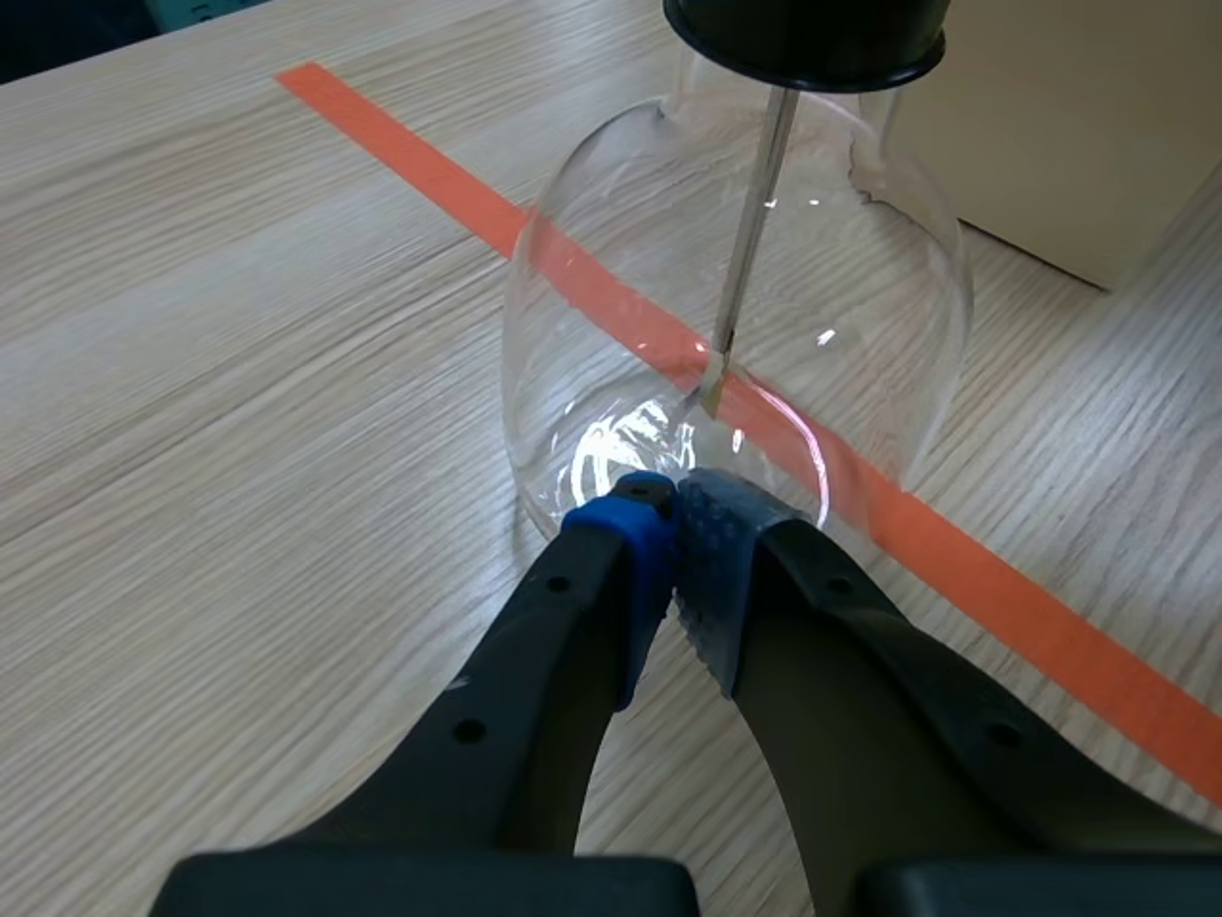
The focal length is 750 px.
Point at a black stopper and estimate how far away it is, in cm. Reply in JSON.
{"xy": [816, 46], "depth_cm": 9.3}
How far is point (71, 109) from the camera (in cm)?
28.3
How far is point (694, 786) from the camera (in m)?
0.155
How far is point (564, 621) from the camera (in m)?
0.084
